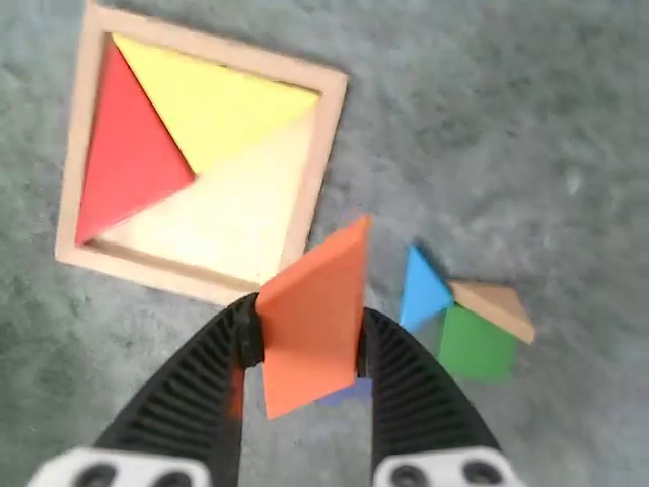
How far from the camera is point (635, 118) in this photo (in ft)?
0.701

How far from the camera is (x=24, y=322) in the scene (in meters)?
0.249

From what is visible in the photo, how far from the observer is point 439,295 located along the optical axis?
0.753 feet

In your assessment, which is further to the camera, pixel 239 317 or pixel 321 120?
pixel 321 120

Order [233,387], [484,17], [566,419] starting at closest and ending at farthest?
[233,387]
[484,17]
[566,419]

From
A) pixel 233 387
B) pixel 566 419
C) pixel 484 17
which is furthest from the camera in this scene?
pixel 566 419

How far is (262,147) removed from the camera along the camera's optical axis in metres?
0.228

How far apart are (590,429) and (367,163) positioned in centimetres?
18.8

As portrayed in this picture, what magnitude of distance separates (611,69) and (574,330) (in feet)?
0.416

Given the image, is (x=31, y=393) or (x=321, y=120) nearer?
(x=321, y=120)

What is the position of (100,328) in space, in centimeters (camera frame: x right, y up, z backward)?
(-11.9, -4.9, -25.2)

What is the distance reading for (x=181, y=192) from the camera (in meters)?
0.234

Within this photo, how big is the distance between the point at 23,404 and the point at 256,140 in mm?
203

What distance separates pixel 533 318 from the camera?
23.7 cm

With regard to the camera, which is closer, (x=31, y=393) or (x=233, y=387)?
(x=233, y=387)

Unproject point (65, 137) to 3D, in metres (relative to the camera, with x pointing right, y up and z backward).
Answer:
(-0.127, 0.050, -0.231)

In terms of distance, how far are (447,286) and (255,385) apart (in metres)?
0.119

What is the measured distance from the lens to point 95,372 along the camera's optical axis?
0.259 meters

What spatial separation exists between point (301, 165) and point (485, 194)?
0.299 feet

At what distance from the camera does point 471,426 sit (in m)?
0.084

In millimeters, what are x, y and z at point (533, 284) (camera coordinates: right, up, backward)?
(108, -23, -234)

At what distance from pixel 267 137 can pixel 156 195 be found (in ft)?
0.206

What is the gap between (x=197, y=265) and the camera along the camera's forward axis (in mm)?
243
